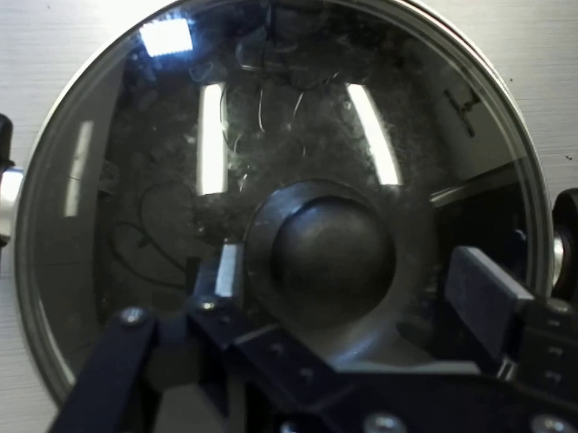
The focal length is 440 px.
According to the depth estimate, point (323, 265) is 17.6 cm from the camera.
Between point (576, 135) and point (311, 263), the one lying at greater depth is point (576, 135).
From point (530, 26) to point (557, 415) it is 34.2 cm.
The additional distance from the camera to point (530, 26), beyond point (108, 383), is 25.0 cm.
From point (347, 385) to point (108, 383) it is 4.8 cm.
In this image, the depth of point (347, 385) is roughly 8.5 cm.
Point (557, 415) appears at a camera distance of 7.8 cm.
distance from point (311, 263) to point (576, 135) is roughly 28.7 cm
